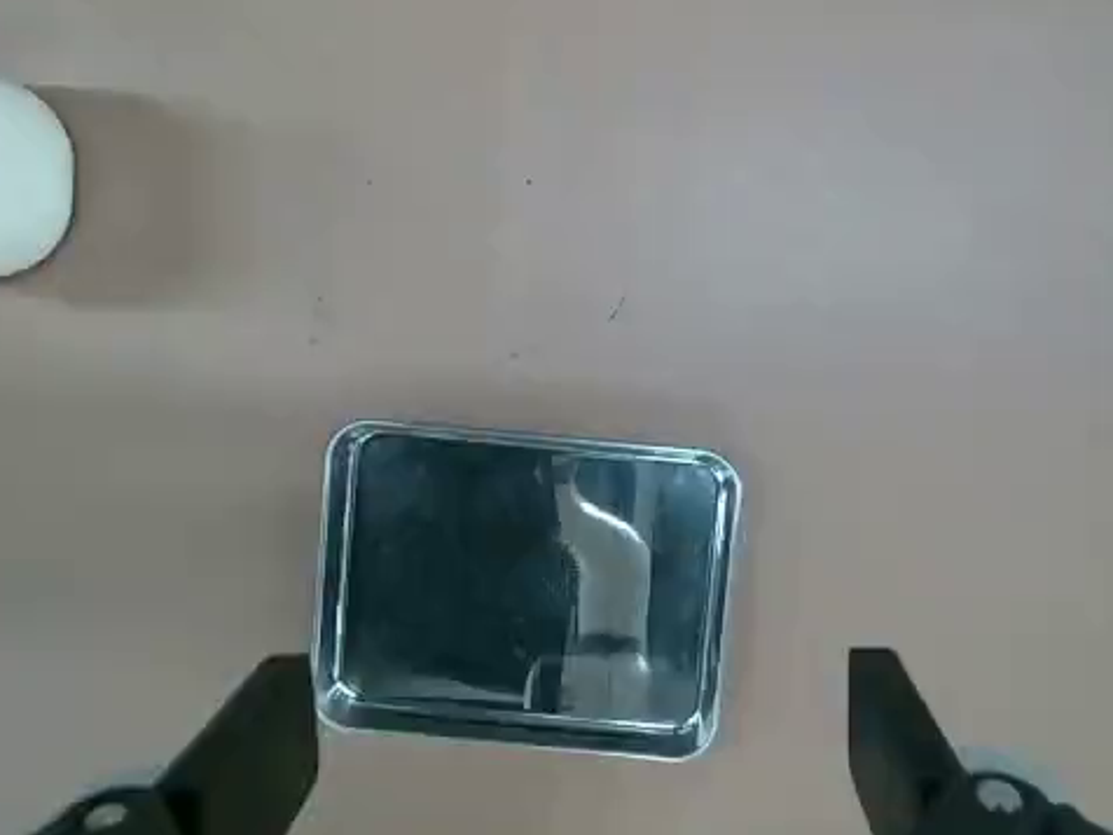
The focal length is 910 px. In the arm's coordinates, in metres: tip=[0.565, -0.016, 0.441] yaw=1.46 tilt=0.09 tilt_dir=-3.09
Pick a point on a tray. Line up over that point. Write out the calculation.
Tray: at (531, 581)
Going straight down, the gripper lands at: (638, 405)
Gap right in the picture ~ -0.070 m
Gap up in the picture ~ -0.112 m
Picture right, in the arm's axes = (cos(yaw), sin(yaw)) = (cos(1.46), sin(1.46)) = (0.111, 0.994)
Picture up, in the arm's axes = (-sin(yaw), cos(yaw)) = (-0.994, 0.111)
Move = gap right * picture right + gap up * picture up = -0.070 * (0.111, 0.994) + (-0.112) * (-0.994, 0.111) = (0.104, -0.082) m
Goal = tip + move = (0.565, -0.016) + (0.104, -0.082) = (0.669, -0.098) m
Length of the move = sqrt(0.104**2 + (-0.082)**2) = 0.132 m
Lined up to begin with (within 0.02 m)? 0.132 >= 0.02, so no
